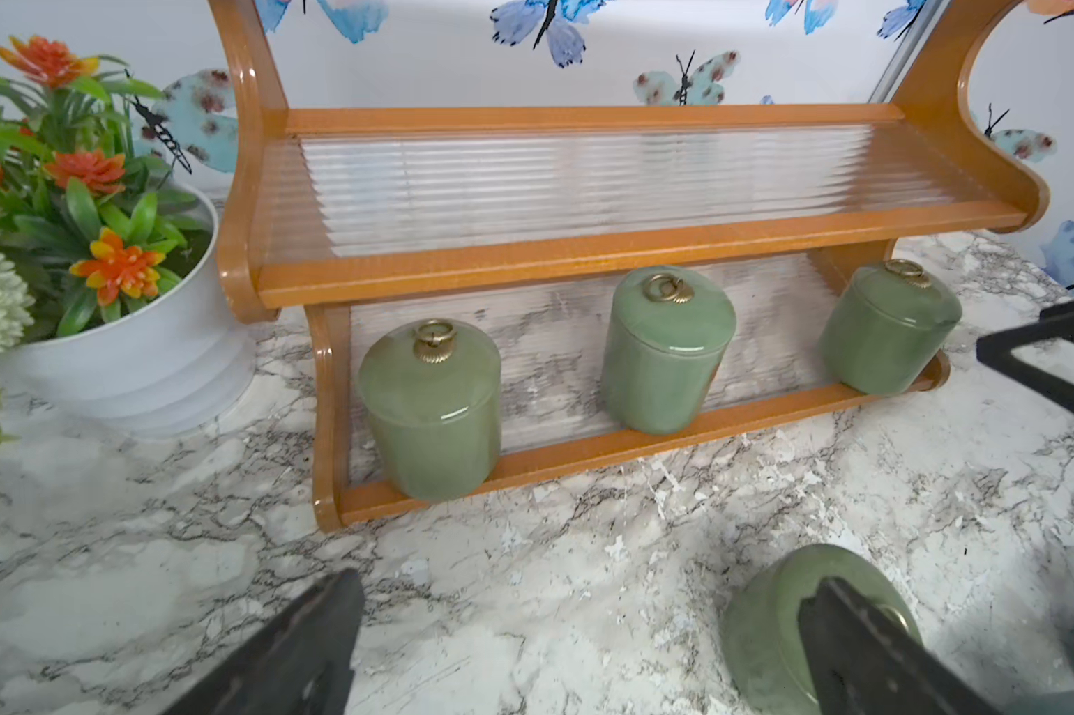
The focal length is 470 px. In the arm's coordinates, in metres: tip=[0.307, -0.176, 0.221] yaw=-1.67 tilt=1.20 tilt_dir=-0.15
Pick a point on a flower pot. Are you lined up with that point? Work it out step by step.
Flower pot: at (150, 373)
Going straight down, the gripper lands at: (520, 708)
Gap right in the image ≈ -0.216 m
Gap up in the image ≈ 0.127 m
Image right, in the arm's axes = (cos(yaw), sin(yaw)) = (cos(-1.67), sin(-1.67)) = (-0.099, -0.995)
Image up, in the arm's axes = (-sin(yaw), cos(yaw)) = (0.995, -0.099)
Move = gap right × image right + gap up × image up = -0.216 × (-0.099, -0.995) + 0.127 × (0.995, -0.099) = (0.148, 0.202) m
New position = tip + move = (0.307, -0.176) + (0.148, 0.202) = (0.455, 0.026) m
Length of the move = √(0.148² + 0.202²) = 0.250 m
Lined up (within 0.02 m)? 0.250 ≥ 0.02, so no
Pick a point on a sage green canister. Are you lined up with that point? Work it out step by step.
Sage green canister: at (894, 315)
Going straight down, the gripper lands at: (520, 708)
Gap right in the image ≈ 0.239 m
Gap up in the image ≈ 0.201 m
Image right, in the arm's axes = (cos(yaw), sin(yaw)) = (cos(-1.67), sin(-1.67)) = (-0.099, -0.995)
Image up, in the arm's axes = (-sin(yaw), cos(yaw)) = (0.995, -0.099)
Move = gap right × image right + gap up × image up = 0.239 × (-0.099, -0.995) + 0.201 × (0.995, -0.099) = (0.176, -0.258) m
New position = tip + move = (0.307, -0.176) + (0.176, -0.258) = (0.483, -0.434) m
Length of the move = √(0.176² + (-0.258)²) = 0.312 m
Lined up (within 0.02 m)? 0.312 ≥ 0.02, so no
